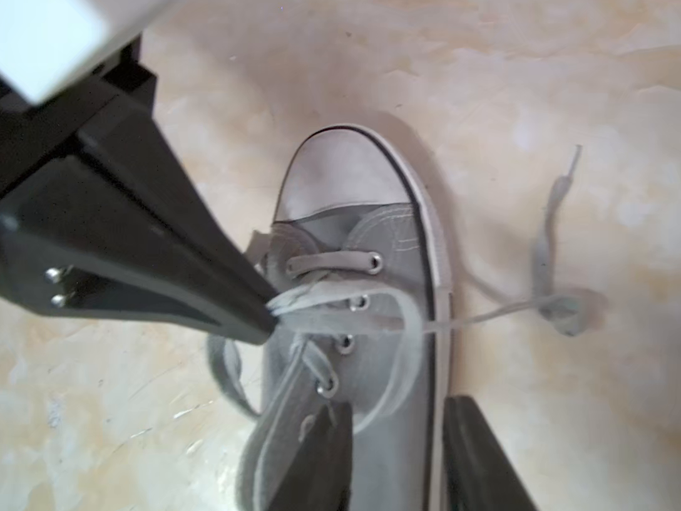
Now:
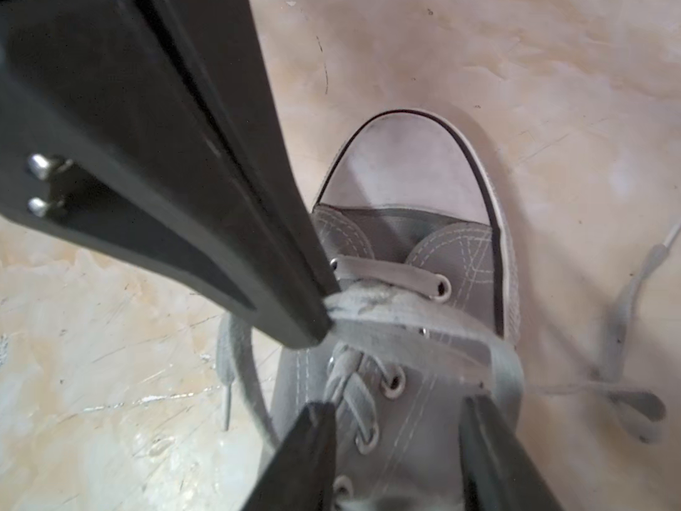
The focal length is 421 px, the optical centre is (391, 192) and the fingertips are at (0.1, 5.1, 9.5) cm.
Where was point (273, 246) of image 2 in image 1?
[218, 279]
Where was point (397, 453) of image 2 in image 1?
[357, 391]
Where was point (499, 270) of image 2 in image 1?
[422, 236]
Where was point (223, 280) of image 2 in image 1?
[193, 312]
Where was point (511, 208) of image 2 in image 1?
[434, 183]
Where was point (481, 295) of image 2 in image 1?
[409, 259]
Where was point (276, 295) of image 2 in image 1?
[230, 312]
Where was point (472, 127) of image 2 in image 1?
[396, 124]
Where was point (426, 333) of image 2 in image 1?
[349, 306]
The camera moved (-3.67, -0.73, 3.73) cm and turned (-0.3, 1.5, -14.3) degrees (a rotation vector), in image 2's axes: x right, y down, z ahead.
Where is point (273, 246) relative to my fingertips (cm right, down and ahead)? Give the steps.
In image 1: (218, 279)
Lens distortion: small
Corrected for the turn = (218, 279) rotated by (0.3, -1.5, 14.3) degrees = (189, 230)
Parallax in x = 189 - 273 = -84 px
Pixels from centre = 189 - 391 = -202 px
Depth = (focal length * move right - pixels from centre * move ahead) / parallax = (421 * (-3.67) - (-202) * 3.73) / (-84) = (-1545.07 - (-753.46)) / (-84) = -791.61 / (-84) = 9.4 cm
Right of the camera = (x - centre x) * depth / focal length = (273 - 391) * 9.4 / 421 = -2.6 cm
Down from the camera = (y - centre y) * depth / focal length = (246 - 192) * 9.4 / 421 = 1.2 cm
From the fingertips = (right, down, depth) - fingertips = (-2.6, 1.2, 9.4) - (0.1, 5.1, 9.5) = (-2.7, -3.9, -0.1) cm
Between the fingers? no
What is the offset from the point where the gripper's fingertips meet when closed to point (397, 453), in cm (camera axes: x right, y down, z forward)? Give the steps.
In image 1: (357, 391)
Lens distortion: small
Corrected for the turn = (357, 391) rotated by (0.3, -1.5, 14.3) degrees = (298, 373)
Parallax in x = 298 - 397 = -99 px
Pixels from centre = 298 - 391 = -93 px
Depth = (focal length * move right - pixels from centre * move ahead) / parallax = (421 * (-3.67) - (-93) * 3.73) / (-99) = (-1545.07 - (-346.89)) / (-99) = -1198.18 / (-99) = 12.1 cm
Right of the camera ≈ 0.2 cm
Down from the camera ≈ 7.0 cm
From the fingertips = (right, down, depth) - fingertips = (0.2, 7.0, 12.1) - (0.1, 5.1, 9.5) = (0.1, 1.9, 2.6) cm
Between the fingers? no
